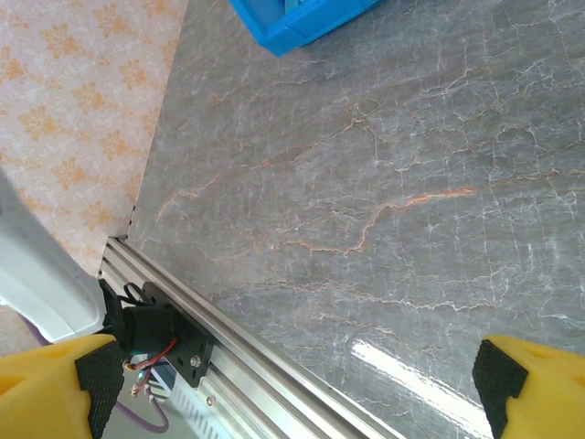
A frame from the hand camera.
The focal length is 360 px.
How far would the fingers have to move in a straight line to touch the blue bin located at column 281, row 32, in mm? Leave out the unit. 348
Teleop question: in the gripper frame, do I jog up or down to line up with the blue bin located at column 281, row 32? up
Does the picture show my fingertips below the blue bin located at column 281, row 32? yes
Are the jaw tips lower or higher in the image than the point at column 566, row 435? higher
